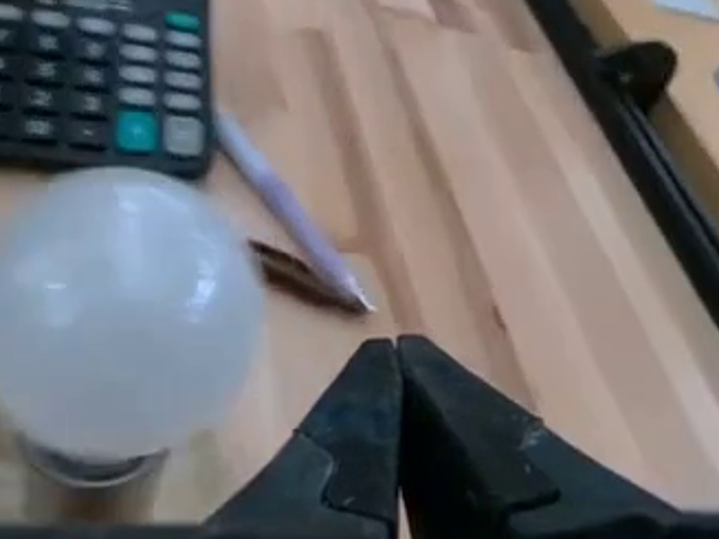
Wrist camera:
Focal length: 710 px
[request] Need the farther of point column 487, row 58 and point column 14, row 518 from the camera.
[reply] point column 487, row 58
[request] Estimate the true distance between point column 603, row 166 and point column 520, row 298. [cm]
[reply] 15.0 cm
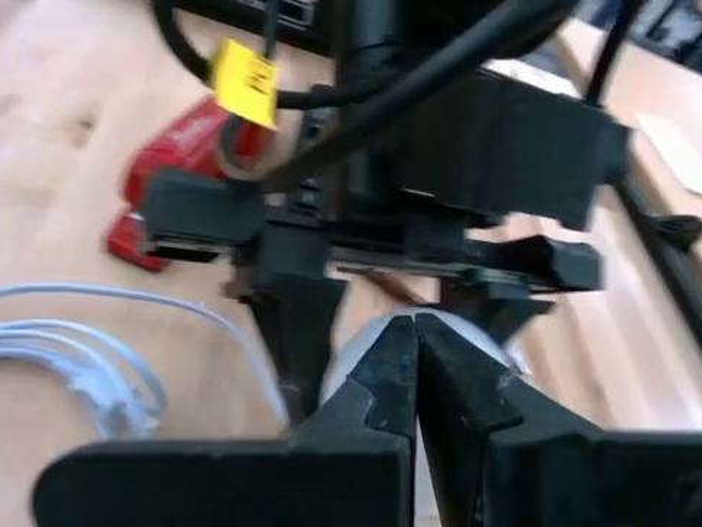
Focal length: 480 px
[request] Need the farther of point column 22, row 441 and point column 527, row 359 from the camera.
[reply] point column 527, row 359
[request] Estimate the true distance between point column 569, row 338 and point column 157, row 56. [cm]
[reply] 42.7 cm
